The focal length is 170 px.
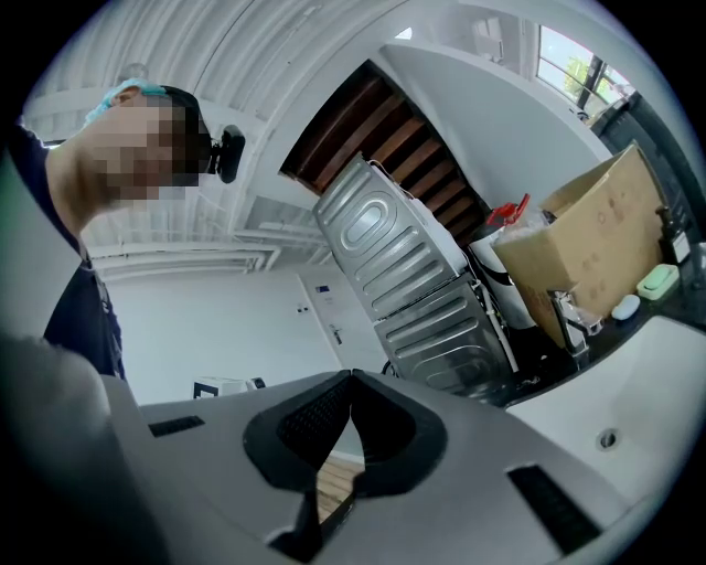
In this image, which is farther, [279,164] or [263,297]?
[263,297]

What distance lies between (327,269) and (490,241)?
8.803 ft

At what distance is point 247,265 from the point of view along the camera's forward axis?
1.978 metres

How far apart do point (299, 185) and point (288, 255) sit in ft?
4.734

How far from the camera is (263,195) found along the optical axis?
1377 mm

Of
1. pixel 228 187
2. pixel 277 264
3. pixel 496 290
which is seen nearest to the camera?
pixel 496 290

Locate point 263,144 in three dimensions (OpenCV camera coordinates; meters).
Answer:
(-0.699, -1.095, 0.962)

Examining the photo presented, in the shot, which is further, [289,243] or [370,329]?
[370,329]

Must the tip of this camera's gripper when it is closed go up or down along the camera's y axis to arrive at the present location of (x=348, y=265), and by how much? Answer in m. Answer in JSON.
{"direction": "up", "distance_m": 0.163}

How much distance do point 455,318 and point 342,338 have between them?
2141 millimetres

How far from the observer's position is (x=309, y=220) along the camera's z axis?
2.335m

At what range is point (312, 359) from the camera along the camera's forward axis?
6.667 ft

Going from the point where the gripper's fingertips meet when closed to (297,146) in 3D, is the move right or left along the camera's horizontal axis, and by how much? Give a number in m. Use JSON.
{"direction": "left", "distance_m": 0.528}

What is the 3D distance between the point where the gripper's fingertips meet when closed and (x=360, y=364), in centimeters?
266.5

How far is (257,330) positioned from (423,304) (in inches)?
72.58

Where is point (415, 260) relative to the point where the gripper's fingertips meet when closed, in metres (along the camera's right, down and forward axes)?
(0.278, -0.160, 0.593)

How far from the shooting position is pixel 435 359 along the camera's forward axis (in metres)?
0.682

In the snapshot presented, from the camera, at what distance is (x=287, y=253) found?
8.962 feet

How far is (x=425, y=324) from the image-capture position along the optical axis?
2.297 ft

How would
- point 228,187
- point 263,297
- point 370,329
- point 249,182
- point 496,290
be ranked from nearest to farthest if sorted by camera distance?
point 496,290 → point 249,182 → point 228,187 → point 263,297 → point 370,329

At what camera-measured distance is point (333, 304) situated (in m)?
2.829

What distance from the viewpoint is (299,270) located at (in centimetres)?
271.0

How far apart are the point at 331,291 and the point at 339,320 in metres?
0.548

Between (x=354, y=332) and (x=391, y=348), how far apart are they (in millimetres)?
2027

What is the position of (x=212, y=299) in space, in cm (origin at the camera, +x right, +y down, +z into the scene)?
(-161.2, 16.3, 156.4)

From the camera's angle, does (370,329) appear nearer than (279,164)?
No

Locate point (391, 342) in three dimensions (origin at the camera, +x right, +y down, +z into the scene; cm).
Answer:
(19.1, 29.2, 81.0)
